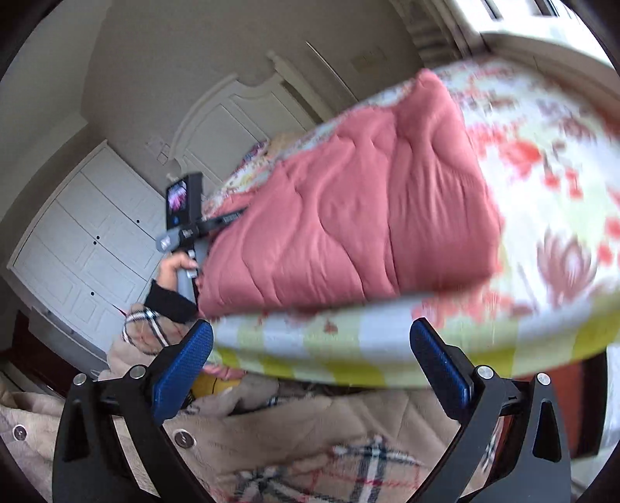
**Question:** How far is the surface at [430, 359] away from the surface at [133, 151]? In m, please.
**Answer:** 2.734

**Question:** distance from camera to the surface at [252, 295]? In m, please.
**Answer:** 0.229

**Question:** Does the surface at [430, 359] fall at a range of less than 0.12 meters from the camera? Return a boolean.
**Answer:** True

**Question:** Depth estimate for the surface at [205, 88], please. In m, please.
**Answer:** 1.202

**Question:** Tell me if the surface at [206, 298] is farther away than the surface at [403, 59]. Return a boolean.
**Answer:** False

**Question:** So is the surface at [133, 151] further from the camera than 3 meters, would you say? Return a boolean.
**Answer:** False

